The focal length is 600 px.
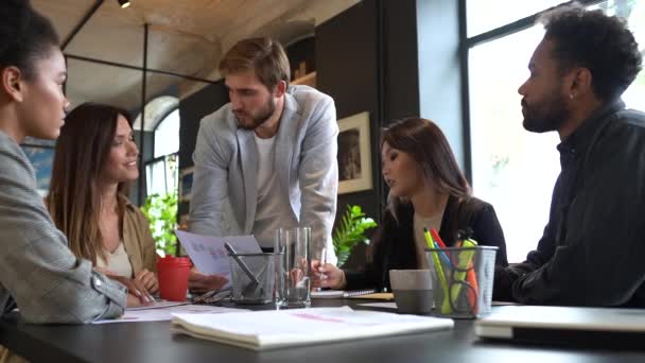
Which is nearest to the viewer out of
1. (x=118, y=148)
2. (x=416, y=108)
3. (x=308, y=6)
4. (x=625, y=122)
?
(x=625, y=122)

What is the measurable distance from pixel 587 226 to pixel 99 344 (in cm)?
101

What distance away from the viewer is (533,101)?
177cm

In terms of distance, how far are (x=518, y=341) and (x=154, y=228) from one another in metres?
6.28

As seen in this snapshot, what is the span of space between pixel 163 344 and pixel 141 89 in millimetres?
6095

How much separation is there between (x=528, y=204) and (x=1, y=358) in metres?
3.12

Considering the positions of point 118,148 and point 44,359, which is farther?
point 118,148

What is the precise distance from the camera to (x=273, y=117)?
220 cm

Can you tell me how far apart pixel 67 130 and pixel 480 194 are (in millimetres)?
2749

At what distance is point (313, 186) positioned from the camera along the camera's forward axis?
2031 mm

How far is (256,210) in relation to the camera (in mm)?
2123

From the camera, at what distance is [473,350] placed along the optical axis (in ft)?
1.93

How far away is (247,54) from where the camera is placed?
2.12m

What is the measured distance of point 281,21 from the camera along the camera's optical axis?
5148 millimetres

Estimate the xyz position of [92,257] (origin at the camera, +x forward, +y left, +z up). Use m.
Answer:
(1.76, 0.68, -0.22)

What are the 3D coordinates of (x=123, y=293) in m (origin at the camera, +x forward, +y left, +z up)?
(1.08, 0.36, -0.20)

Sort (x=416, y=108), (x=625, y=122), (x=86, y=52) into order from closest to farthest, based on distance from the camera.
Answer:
(x=625, y=122) < (x=416, y=108) < (x=86, y=52)

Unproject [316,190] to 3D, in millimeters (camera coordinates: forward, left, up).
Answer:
(2021, 20, -31)

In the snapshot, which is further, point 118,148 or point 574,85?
point 118,148

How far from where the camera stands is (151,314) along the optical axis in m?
1.11

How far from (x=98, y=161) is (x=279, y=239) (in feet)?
3.06

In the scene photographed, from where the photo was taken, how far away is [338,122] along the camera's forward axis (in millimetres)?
4492
